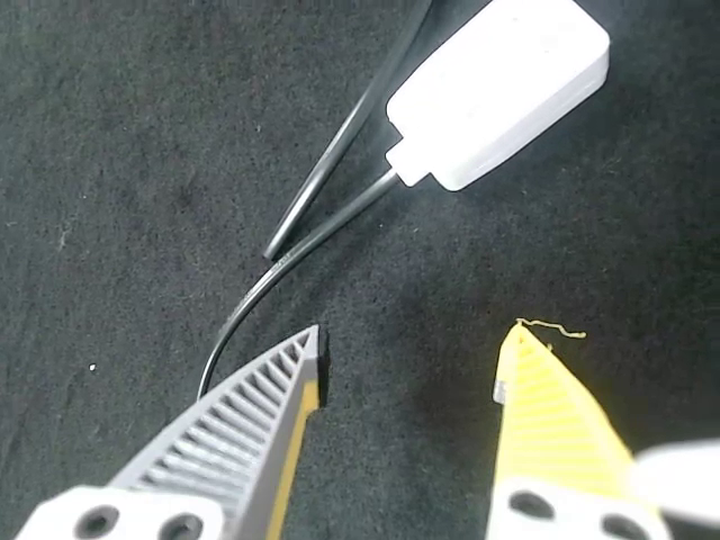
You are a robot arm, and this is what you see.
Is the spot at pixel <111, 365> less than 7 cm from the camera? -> no
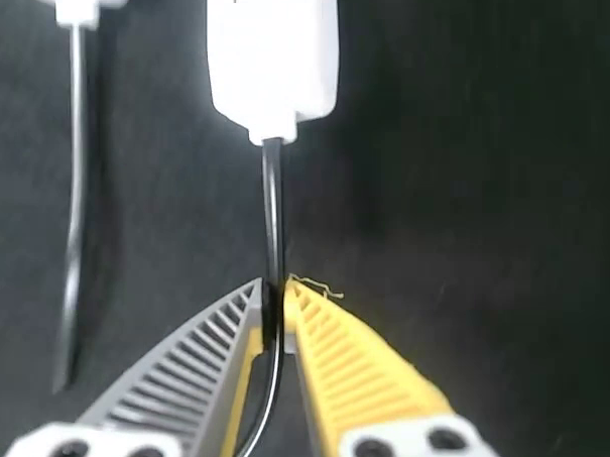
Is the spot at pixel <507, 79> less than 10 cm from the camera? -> no
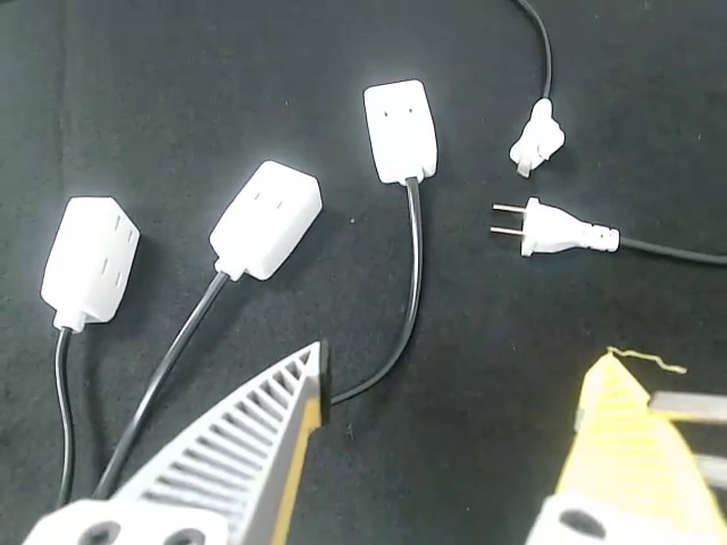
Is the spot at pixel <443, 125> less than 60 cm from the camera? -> yes
